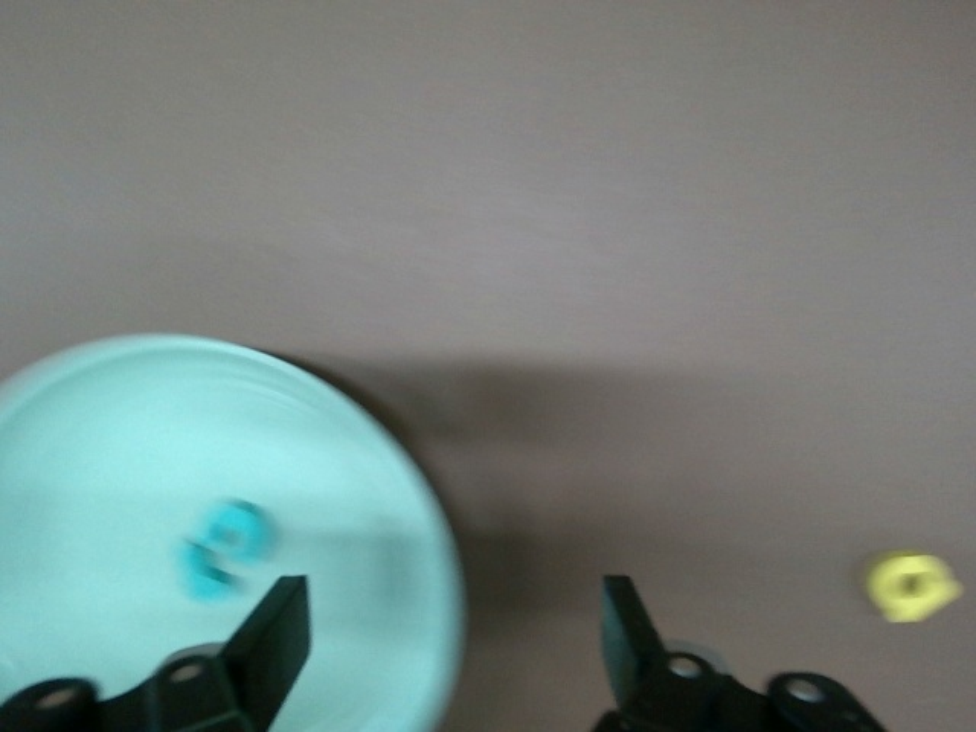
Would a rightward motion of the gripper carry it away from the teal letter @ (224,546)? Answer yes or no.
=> Yes
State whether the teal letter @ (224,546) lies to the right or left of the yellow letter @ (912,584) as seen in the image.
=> left
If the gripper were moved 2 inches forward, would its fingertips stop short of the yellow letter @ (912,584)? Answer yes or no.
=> Yes
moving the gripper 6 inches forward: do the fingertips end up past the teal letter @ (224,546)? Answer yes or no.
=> Yes
